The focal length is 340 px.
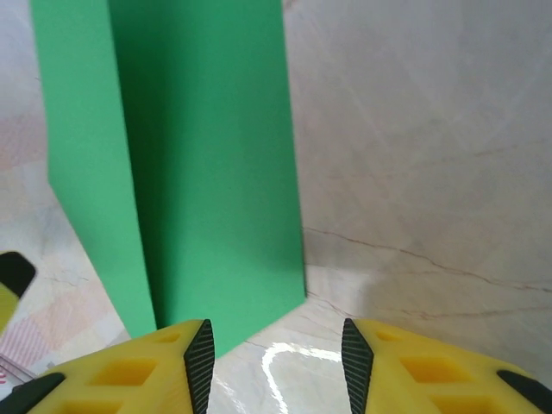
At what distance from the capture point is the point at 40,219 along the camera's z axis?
0.208 metres

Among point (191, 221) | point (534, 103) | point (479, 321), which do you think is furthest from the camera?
point (191, 221)

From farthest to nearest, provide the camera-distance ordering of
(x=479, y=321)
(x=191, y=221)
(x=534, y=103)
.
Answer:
(x=191, y=221) → (x=479, y=321) → (x=534, y=103)

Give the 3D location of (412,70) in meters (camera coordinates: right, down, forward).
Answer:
(0.028, -0.027, 0.066)

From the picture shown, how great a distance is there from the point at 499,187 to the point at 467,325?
35mm

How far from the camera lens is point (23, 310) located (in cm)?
32.7

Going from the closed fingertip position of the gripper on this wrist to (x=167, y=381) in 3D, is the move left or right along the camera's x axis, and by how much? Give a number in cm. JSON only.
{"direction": "left", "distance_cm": 2.0}

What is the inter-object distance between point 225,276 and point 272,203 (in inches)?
1.53

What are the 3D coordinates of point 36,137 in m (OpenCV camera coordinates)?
(-0.117, -0.035, 0.167)

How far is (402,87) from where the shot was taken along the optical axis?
2.68 inches

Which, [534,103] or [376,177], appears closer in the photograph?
[534,103]

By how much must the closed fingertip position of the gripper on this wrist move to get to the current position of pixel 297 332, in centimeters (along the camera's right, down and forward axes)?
(0.7, 0.7, 2.2)

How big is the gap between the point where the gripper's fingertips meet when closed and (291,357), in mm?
36

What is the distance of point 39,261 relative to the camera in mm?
241

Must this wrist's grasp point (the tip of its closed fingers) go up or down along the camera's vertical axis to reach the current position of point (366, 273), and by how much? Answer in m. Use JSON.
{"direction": "up", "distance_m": 0.018}

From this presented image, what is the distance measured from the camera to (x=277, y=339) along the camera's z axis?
123mm

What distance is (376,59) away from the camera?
0.069m

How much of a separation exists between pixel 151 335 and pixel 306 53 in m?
0.074

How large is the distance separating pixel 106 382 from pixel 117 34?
0.096 m

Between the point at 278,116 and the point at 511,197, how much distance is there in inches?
2.12

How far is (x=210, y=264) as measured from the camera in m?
0.123

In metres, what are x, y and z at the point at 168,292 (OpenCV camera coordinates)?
(-0.044, 0.036, 0.145)

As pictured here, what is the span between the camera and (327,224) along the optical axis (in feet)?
0.300

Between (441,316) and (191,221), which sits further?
(191,221)

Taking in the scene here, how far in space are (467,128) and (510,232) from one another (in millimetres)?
23

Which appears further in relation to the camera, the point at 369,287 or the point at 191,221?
the point at 191,221

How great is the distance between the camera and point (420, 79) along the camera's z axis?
0.066 m
